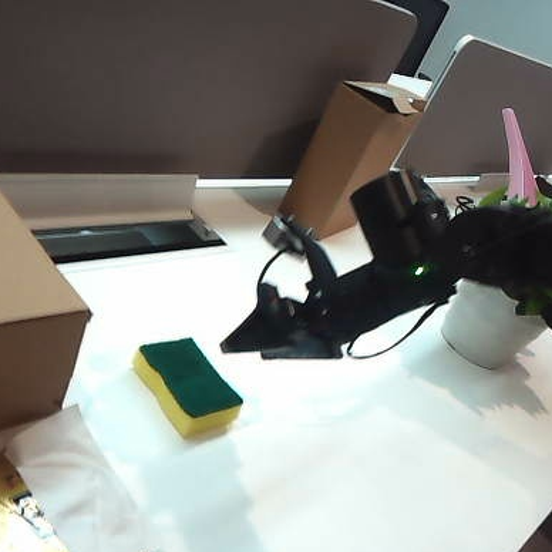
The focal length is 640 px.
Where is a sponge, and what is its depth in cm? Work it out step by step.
Pixel: (195, 397)
Edges: (155, 342), (218, 427)
Size in the image = √((218 − 155)² + (427 − 342)²) = 106 px
Real size ≈ 11.1 cm
Depth = focal length × real size ÷ size in the image = 640 × 11.1 ÷ 106 = 67.0 cm
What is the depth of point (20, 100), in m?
0.718
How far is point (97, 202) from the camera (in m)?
0.854
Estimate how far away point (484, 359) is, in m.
1.016
